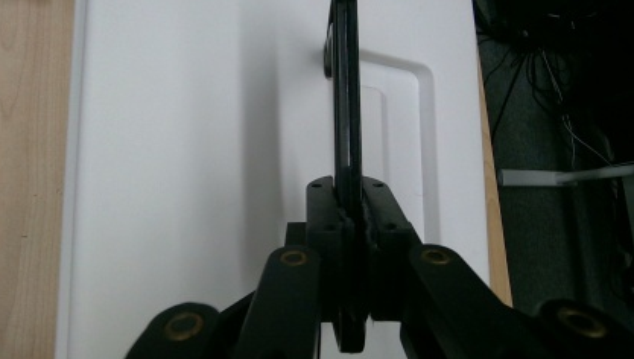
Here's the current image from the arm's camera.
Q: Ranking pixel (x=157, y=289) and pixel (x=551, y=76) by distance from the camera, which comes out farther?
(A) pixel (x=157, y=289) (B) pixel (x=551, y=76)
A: (B) pixel (x=551, y=76)
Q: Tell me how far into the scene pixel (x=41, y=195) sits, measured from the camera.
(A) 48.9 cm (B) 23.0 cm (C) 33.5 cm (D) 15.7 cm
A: (B) 23.0 cm
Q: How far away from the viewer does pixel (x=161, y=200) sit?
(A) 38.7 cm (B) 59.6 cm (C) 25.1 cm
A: (C) 25.1 cm
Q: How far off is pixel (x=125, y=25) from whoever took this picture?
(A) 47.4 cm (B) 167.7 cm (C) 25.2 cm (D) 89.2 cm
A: (C) 25.2 cm
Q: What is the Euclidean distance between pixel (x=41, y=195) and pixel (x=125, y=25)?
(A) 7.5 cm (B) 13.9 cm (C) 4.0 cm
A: (B) 13.9 cm
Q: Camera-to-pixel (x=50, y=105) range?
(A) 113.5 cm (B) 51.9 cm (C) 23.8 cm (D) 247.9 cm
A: (C) 23.8 cm
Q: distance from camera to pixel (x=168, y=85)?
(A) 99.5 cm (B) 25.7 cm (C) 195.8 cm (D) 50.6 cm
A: (B) 25.7 cm
